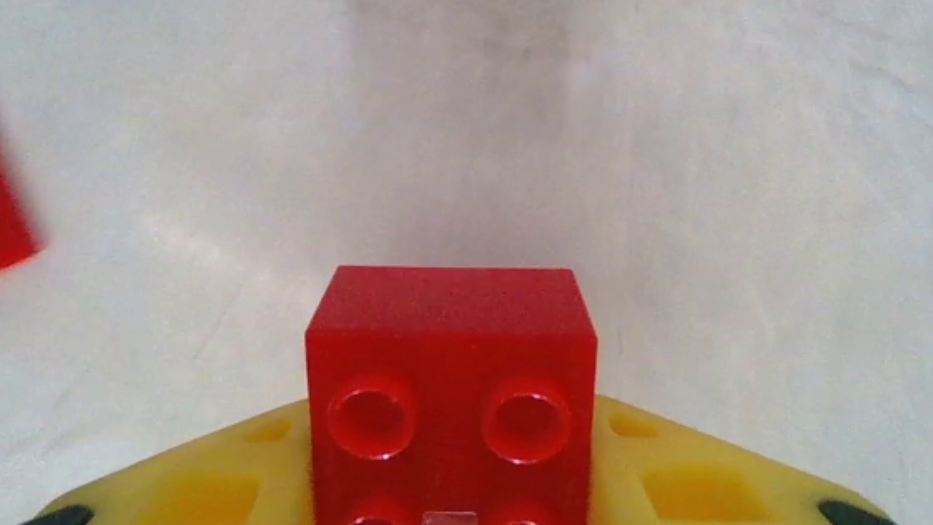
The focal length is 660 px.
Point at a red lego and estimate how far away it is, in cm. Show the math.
Pixel: (452, 375)
Opposite edges: (311, 426), (589, 426)
Size in pixels = 589 − 311 = 278 px
True size ≈ 3.0 cm
Depth = focal length × true size ÷ size in pixels = 660 × 3.0 ÷ 278 = 7.1 cm
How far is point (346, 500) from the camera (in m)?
0.073
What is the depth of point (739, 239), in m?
0.103
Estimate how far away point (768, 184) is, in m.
0.100
